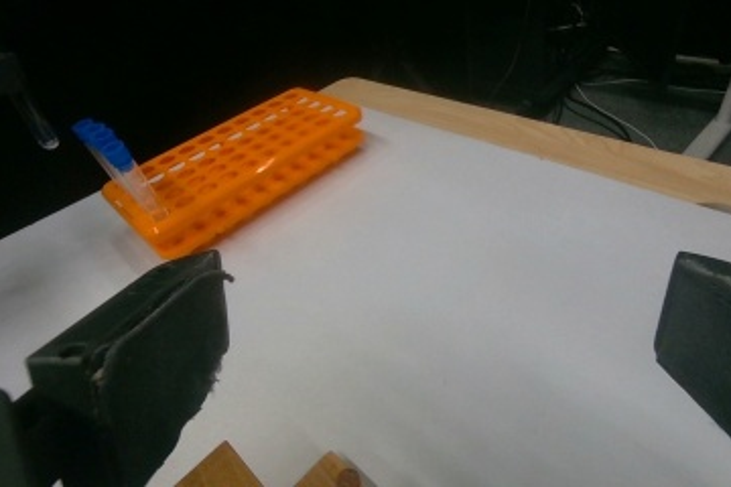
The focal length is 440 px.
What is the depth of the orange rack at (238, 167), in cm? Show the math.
Real span ≈ 24.1 cm
Edge pixels: (132, 228), (358, 107)
Span in the image = √((358 - 132)² + (228 - 107)²) = 256 px
Distance = focal length · real span / span in the image = 440 · 24.1 / 256 = 41.4 cm
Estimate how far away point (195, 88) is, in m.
1.008
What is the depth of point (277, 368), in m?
0.296
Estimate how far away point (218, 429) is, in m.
0.269
